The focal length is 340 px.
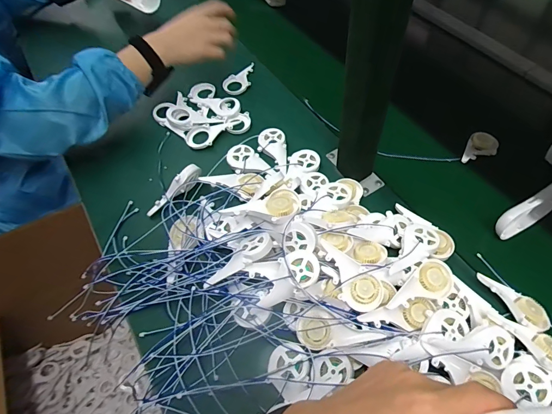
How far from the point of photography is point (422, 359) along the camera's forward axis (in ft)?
1.088

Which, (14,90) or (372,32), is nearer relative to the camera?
(372,32)

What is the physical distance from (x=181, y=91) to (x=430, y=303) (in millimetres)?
545

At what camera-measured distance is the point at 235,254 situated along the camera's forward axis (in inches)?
16.77

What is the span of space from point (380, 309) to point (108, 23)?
0.922 m

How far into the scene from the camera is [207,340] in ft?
1.306

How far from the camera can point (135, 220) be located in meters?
0.511

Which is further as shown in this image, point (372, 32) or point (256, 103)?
point (256, 103)

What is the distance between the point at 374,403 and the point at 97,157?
54.2cm

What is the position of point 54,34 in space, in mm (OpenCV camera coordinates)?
(-479, -377, 806)

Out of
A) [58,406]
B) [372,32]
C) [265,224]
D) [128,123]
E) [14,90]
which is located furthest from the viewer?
[58,406]

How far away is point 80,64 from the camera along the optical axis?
52.8 centimetres

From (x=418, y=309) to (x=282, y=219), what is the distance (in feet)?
0.608

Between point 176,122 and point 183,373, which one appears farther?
point 176,122

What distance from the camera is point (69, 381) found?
0.893 meters

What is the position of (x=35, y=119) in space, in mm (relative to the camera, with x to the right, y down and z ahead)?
(-328, -121, 511)

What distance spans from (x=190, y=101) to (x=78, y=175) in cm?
22.0

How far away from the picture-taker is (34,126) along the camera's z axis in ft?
1.679

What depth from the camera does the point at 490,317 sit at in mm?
362

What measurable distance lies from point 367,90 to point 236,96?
0.320m

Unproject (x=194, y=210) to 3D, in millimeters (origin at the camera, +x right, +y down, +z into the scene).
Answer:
(-110, 5, 485)

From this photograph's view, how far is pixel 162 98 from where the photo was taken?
63.5 centimetres

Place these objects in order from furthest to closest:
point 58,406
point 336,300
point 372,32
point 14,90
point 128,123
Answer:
point 58,406
point 128,123
point 14,90
point 336,300
point 372,32
